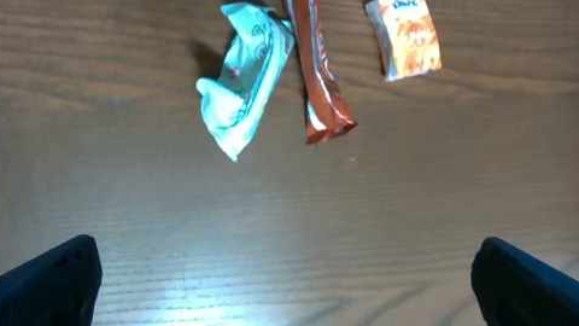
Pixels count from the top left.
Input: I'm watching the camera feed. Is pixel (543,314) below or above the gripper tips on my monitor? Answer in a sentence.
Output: In the photo, pixel (543,314) is below the gripper tips.
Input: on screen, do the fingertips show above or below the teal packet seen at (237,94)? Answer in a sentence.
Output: In the photo, the fingertips are below the teal packet seen at (237,94).
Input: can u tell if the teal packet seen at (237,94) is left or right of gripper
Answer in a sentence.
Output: Relative to the end effector, the teal packet seen at (237,94) falls on the left.
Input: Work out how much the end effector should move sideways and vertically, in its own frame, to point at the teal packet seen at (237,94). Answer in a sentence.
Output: The in-plane displacement from the gripper axis to the teal packet seen at (237,94) amounts to 1.3 inches left and 1.5 inches down.
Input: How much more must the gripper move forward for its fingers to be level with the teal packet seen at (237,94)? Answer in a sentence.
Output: Along the gripper's pointing direction, the teal packet seen at (237,94) lies ahead of the fingertips by 7.7 inches.
